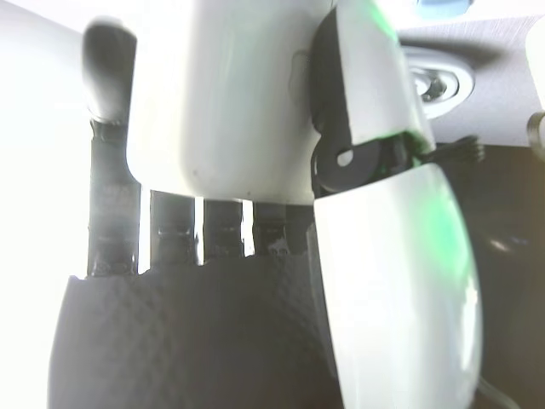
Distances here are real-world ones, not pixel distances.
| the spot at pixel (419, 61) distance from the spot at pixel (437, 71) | 2 cm. |
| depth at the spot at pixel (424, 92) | 21 cm. |
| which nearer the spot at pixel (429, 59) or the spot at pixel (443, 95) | The spot at pixel (429, 59). |
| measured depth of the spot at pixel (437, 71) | 19 cm. |
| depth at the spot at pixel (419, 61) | 17 cm. |
